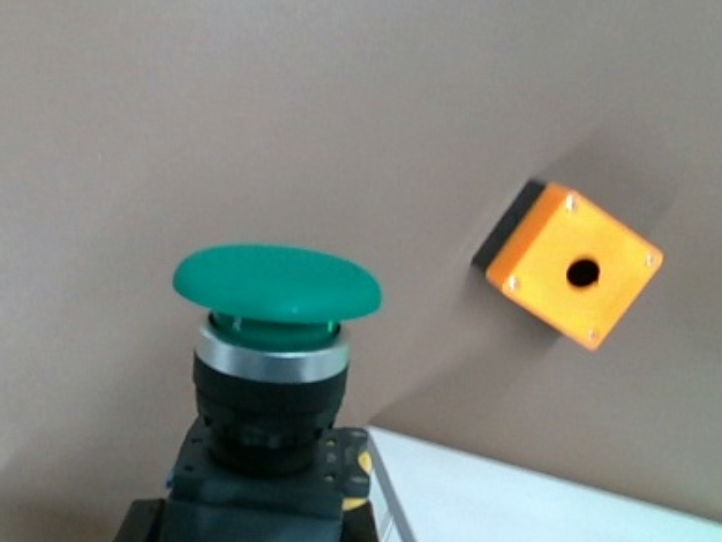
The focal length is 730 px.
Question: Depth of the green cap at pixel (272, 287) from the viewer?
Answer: 5.3 inches

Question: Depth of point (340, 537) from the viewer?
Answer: 5.3 inches

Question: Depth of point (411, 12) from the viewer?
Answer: 17.9 inches

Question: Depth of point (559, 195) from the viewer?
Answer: 17.8 inches

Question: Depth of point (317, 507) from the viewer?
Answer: 5.3 inches

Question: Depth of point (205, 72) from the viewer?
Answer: 17.5 inches

